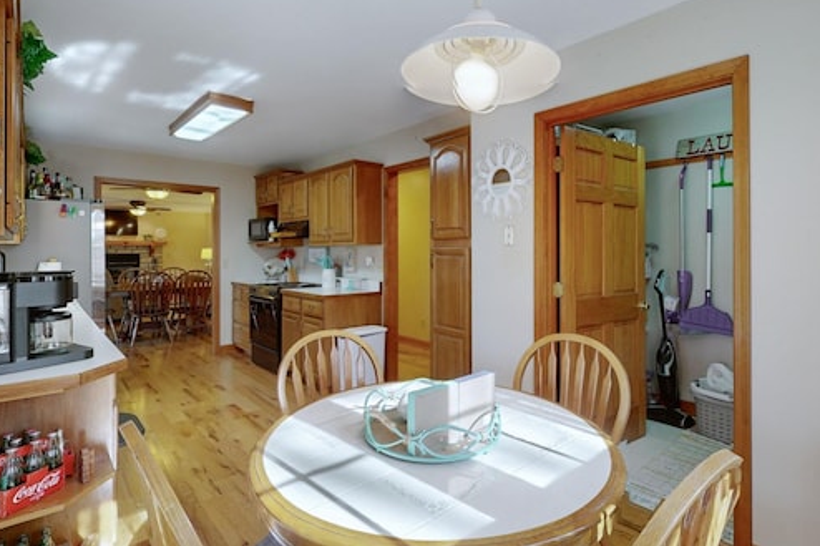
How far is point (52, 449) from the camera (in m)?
1.400
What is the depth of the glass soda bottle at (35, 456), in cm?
134.2
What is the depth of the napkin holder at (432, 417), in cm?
122.3
